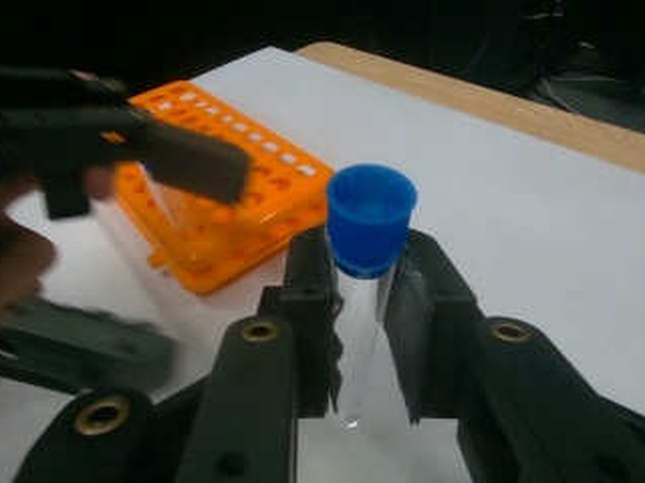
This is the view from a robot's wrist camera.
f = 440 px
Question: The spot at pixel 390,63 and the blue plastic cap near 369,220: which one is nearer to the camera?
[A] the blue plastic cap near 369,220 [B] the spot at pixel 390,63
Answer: [A] the blue plastic cap near 369,220

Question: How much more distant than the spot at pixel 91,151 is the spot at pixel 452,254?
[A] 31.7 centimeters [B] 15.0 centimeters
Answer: [B] 15.0 centimeters

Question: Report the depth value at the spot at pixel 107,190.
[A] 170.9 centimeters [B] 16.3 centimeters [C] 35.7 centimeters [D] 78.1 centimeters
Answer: [B] 16.3 centimeters

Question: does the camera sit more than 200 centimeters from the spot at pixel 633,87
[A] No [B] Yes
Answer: [A] No

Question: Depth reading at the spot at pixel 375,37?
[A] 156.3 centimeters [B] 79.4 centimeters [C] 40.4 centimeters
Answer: [A] 156.3 centimeters

